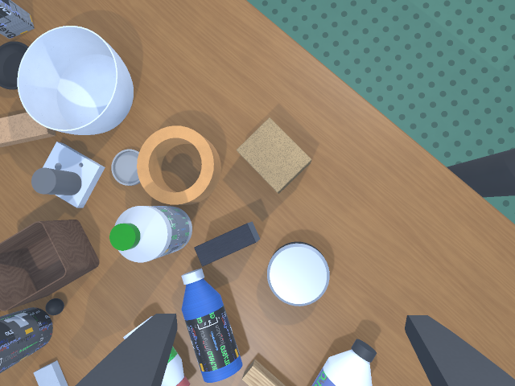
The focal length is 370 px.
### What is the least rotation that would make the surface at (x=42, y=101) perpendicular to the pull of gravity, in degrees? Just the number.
81

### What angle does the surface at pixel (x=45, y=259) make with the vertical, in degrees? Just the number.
90

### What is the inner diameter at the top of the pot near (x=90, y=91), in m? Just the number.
0.143

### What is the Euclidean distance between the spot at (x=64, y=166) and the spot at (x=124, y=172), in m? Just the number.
0.090

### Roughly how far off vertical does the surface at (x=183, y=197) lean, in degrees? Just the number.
90

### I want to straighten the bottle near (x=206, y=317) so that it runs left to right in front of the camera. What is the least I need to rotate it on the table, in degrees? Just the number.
71

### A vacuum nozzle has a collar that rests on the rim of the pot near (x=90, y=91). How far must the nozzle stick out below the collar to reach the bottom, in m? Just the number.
0.069

